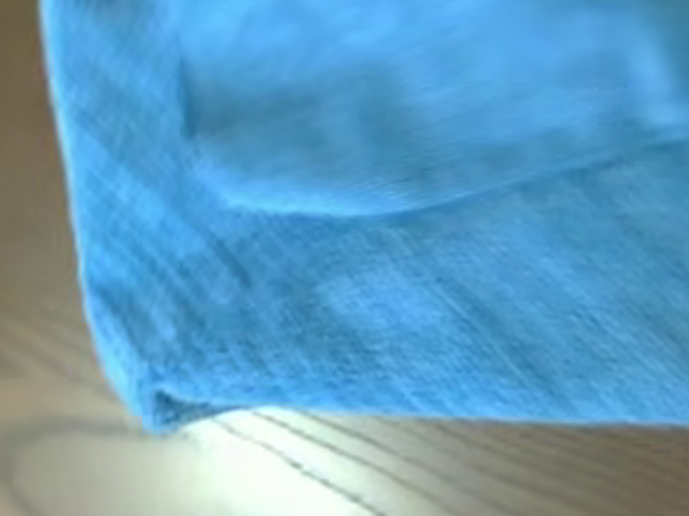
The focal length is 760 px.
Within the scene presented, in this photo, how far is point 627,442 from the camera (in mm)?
252

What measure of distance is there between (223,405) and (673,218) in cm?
17.1

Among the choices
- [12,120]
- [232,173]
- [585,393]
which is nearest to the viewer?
[585,393]

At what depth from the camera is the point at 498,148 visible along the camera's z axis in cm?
25.3

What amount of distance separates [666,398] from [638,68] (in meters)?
0.105

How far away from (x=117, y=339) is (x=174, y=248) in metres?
0.041

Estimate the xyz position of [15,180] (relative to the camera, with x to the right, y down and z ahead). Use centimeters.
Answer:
(-13.9, -3.2, 31.3)

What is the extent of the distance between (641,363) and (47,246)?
0.230m

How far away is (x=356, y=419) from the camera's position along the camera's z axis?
0.279 metres

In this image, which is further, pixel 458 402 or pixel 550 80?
pixel 458 402

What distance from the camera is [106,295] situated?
0.963 feet

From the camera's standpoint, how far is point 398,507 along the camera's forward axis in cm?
27.9

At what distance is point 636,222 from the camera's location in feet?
0.796

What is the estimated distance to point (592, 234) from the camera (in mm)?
247

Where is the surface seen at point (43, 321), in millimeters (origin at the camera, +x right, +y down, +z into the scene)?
(-126, 26, 317)

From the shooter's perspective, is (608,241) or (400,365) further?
(400,365)

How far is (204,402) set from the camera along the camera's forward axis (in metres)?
0.290

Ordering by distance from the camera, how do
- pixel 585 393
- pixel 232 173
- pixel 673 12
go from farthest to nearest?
pixel 232 173, pixel 585 393, pixel 673 12

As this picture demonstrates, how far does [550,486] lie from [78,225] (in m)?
0.200

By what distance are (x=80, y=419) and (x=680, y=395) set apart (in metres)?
0.228

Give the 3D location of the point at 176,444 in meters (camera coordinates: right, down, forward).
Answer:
(-0.067, 0.073, 0.304)

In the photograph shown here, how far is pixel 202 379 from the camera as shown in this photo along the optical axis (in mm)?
283
